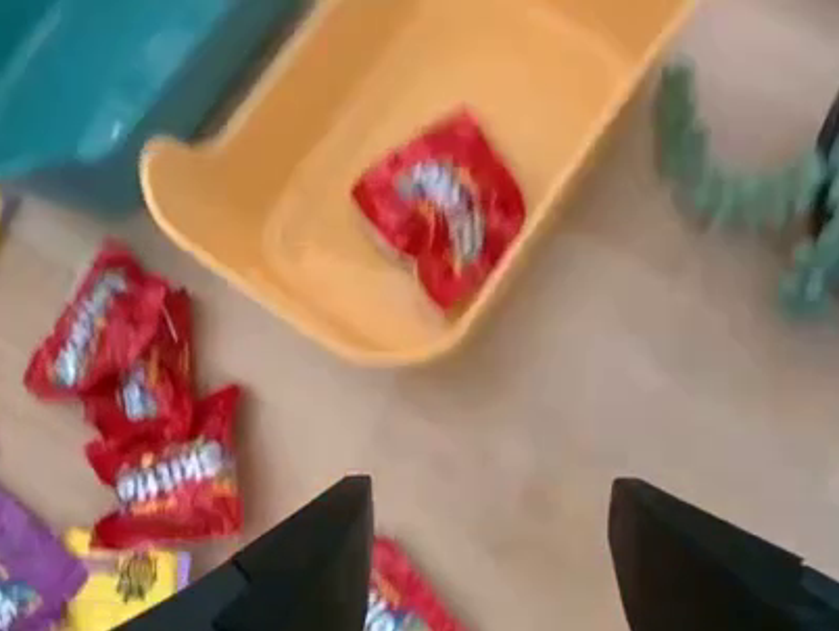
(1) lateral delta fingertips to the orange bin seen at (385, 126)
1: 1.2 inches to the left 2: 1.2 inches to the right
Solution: 1
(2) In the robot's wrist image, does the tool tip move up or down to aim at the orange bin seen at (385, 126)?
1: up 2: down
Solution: 1
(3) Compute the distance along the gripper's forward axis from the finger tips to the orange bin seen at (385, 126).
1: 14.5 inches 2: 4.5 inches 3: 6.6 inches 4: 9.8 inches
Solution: 4
